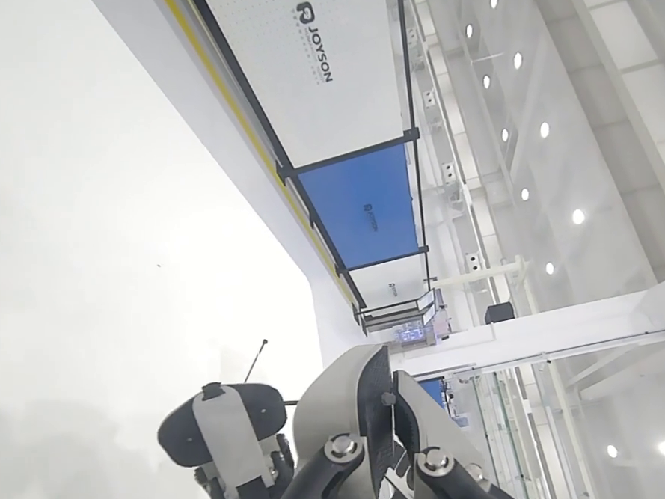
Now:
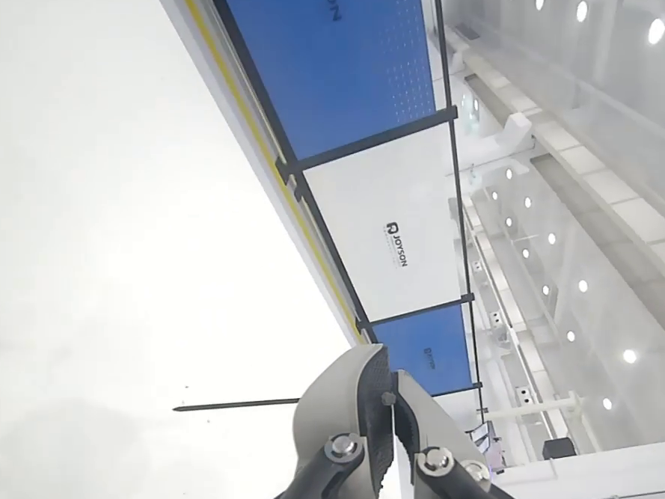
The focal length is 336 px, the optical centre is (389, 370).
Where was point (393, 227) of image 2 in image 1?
[306, 11]
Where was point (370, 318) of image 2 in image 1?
[294, 163]
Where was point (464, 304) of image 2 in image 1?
[408, 146]
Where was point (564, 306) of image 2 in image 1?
[522, 156]
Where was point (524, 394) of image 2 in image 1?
[473, 261]
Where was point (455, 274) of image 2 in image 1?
[397, 104]
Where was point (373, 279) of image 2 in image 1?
[292, 103]
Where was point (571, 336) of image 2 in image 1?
[525, 194]
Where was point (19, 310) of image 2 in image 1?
out of view
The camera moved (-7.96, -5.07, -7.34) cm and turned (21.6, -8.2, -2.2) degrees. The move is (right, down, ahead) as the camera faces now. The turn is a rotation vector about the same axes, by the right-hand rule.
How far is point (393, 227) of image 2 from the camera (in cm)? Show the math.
Match in image 1: (306, 11)
Lens distortion: too large to triangulate
Estimated depth ≈ 213.9 cm
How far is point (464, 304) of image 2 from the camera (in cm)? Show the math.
Match in image 1: (408, 146)
Lens distortion: small
Without the rotation = (408, 146) rotated by (-21.6, 8.2, 2.2) degrees = (456, 297)
Shift in x = 456 - 464 = -8 px, too small to triangulate
Estimated depth ≈ 270.5 cm
